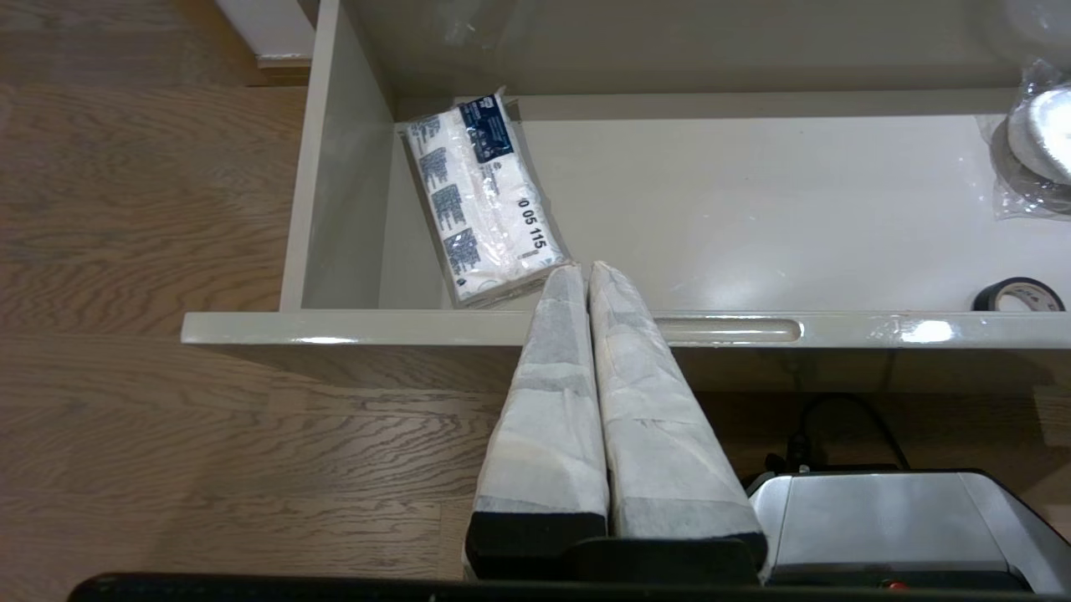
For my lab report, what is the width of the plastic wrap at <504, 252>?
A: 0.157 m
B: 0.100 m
B
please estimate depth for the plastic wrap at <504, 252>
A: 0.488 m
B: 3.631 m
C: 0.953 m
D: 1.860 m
A
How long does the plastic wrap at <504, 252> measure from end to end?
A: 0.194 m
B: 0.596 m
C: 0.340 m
A
